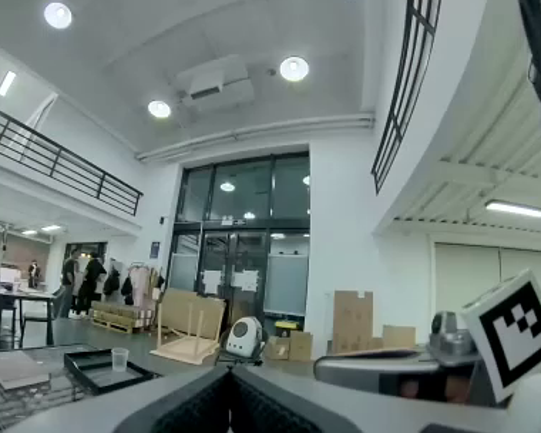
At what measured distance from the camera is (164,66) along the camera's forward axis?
431.5cm

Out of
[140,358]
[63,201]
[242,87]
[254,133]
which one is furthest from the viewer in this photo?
[254,133]

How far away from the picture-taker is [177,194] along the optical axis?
5.615 m

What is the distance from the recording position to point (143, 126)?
5.586 metres

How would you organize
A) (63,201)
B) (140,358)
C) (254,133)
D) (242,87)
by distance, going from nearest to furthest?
(140,358) → (63,201) → (242,87) → (254,133)

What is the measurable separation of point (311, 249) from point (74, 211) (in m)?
4.983

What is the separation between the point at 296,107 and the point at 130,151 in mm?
4632

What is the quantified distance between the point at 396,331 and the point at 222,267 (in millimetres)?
3725

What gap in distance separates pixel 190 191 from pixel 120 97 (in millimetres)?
3243

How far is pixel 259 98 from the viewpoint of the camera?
515.9cm

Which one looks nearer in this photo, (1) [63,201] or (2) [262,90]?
(1) [63,201]

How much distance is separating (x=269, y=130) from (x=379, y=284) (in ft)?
12.967

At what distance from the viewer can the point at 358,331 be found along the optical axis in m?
3.219

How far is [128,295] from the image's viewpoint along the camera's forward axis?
4234 mm

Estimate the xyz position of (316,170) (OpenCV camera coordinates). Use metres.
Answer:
(1.005, -1.008, 4.825)

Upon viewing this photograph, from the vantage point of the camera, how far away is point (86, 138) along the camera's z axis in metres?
4.020

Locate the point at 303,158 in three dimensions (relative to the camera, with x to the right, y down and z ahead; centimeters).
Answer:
(81.1, -138.5, 533.0)

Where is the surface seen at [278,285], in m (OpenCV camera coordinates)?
(0.194, 1.420, 4.356)

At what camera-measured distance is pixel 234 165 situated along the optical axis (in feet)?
18.802

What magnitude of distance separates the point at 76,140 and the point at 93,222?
204.9 cm

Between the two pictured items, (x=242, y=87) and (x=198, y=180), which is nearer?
(x=242, y=87)

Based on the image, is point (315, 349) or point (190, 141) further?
point (190, 141)

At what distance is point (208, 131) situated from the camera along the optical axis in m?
5.523
